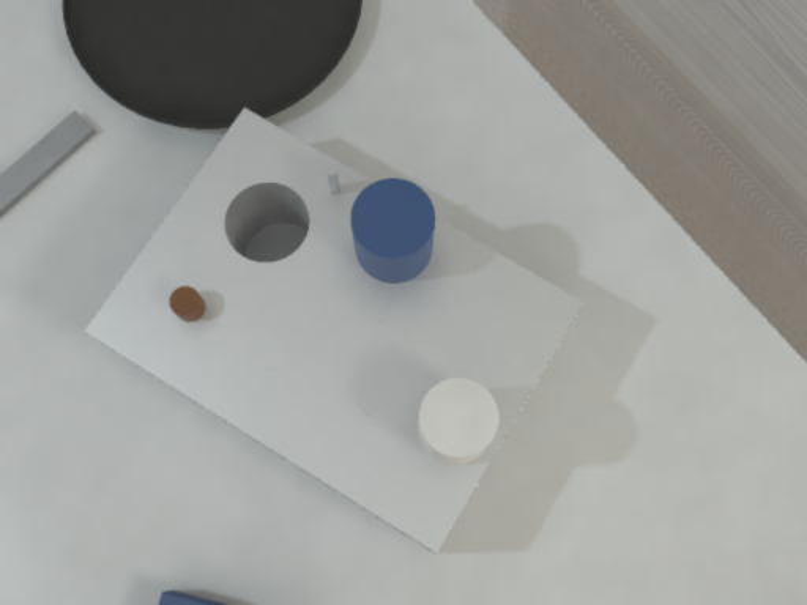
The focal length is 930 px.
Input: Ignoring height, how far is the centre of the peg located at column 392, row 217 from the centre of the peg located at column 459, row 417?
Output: 10cm
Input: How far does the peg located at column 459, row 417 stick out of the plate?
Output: 4cm
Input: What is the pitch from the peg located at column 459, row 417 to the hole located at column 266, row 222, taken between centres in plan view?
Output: 15cm
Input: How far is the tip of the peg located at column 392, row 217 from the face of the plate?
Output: 4cm
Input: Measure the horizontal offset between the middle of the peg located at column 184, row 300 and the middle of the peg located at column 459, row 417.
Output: 15cm
